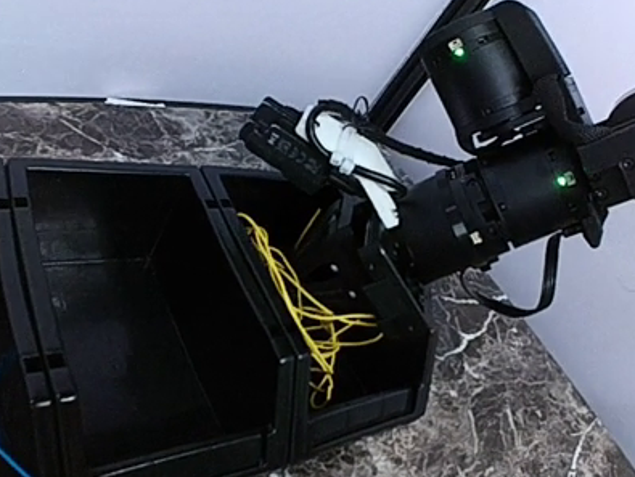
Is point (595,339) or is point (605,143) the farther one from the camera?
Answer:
Point (595,339).
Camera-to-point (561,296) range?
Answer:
Around 24.7 inches.
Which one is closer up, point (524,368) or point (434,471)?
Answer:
Point (434,471).
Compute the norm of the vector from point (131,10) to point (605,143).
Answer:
Around 15.8 inches.
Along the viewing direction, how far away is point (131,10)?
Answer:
Around 17.6 inches.
